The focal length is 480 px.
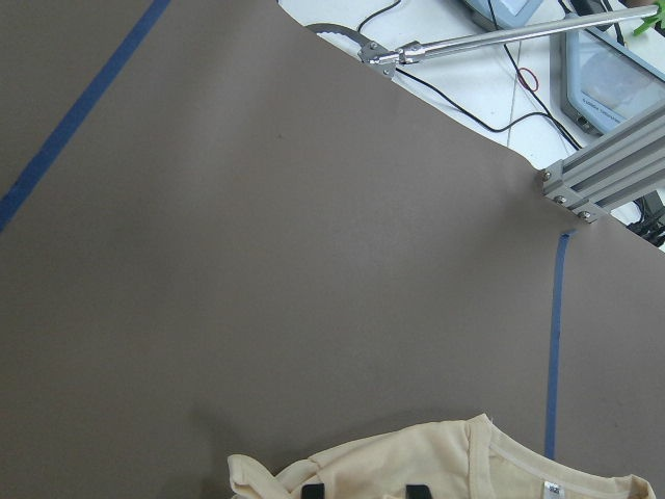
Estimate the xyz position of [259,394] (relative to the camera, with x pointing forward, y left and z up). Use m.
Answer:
(0.289, 0.044, -0.085)

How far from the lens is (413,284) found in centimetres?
36.7

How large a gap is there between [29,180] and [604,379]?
459 mm

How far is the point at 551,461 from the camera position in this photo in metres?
0.359

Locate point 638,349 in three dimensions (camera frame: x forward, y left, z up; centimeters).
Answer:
(45.3, -28.7, -9.2)

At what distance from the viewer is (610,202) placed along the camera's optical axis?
44.9 centimetres

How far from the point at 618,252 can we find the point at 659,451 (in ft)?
0.622

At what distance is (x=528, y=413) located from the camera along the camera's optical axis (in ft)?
1.214

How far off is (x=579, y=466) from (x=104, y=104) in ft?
1.414

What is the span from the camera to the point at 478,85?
670 millimetres

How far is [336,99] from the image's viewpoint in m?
0.400

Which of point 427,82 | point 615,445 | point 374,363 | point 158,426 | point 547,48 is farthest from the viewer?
point 547,48

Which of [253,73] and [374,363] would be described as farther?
[253,73]

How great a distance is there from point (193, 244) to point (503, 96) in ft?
1.805

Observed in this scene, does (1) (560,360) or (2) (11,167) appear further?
(1) (560,360)

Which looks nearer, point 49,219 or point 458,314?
point 49,219

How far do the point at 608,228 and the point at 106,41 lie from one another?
19.10 inches

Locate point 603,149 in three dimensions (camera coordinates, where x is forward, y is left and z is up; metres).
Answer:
(0.418, -0.234, 0.089)

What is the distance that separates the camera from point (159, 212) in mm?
302

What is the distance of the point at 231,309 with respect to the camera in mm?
300

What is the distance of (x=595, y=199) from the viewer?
0.451 metres

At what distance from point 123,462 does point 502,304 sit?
297 mm

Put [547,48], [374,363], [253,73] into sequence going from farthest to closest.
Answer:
1. [547,48]
2. [253,73]
3. [374,363]
